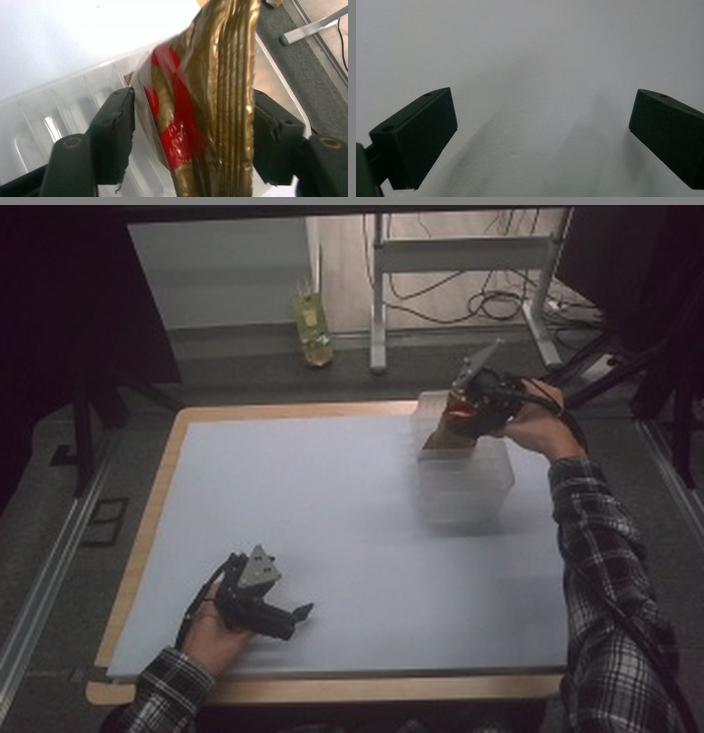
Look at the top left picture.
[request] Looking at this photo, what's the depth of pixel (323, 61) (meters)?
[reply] About 1.254 meters
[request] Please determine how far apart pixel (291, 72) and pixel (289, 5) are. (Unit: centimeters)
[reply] About 44.1 centimeters
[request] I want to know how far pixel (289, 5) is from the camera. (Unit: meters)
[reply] About 1.271 meters
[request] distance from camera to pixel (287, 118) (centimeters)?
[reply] About 7.5 centimeters
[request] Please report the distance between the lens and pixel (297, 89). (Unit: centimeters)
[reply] About 114.2 centimeters
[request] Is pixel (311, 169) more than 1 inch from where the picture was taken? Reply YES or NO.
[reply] YES
